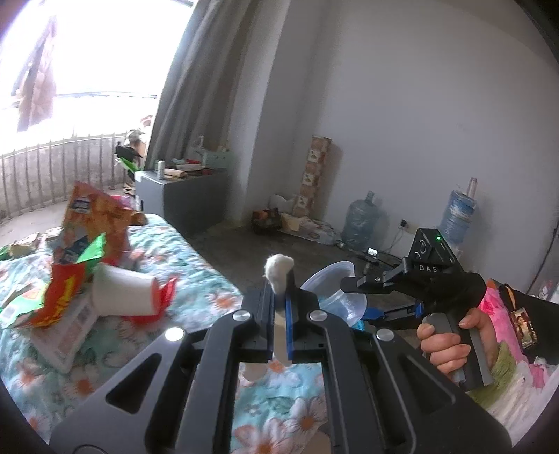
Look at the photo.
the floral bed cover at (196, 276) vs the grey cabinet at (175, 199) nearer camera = The floral bed cover.
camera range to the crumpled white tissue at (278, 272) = 4.1 inches.
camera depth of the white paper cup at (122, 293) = 7.7 inches.
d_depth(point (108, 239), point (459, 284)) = 4.6 inches.
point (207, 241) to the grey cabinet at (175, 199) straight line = 14.7 inches.
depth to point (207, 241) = 54.5 inches.
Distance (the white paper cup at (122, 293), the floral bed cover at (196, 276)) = 6.2 inches.
